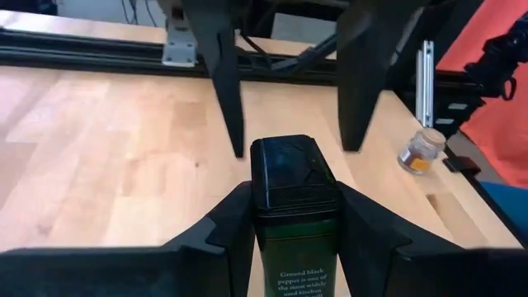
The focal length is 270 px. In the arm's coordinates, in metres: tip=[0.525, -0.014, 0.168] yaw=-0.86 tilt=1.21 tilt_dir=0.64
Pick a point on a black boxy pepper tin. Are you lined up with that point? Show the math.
Black boxy pepper tin: pixel (290, 178)
Going straight down, the gripper lands at: (290, 197)
Error right in the picture ~ -0.004 m
Error up in the picture ~ -0.003 m
Picture right, in the arm's axes = (cos(yaw), sin(yaw)) = (cos(-0.86), sin(-0.86)) = (0.652, -0.758)
Picture up, in the arm's axes = (-sin(yaw), cos(yaw)) = (0.758, 0.652)
Move = error right * picture right + error up * picture up = -0.004 * (0.652, -0.758) + (-0.003) * (0.758, 0.652) = (-0.005, 0.001) m
Target = tip + move = (0.525, -0.014) + (-0.005, 0.001) = (0.520, -0.013) m
Distance to move = sqrt((-0.005)**2 + 0.001**2) = 0.005 m
Lined up (within 0.02 m)? 0.005 < 0.02, so yes
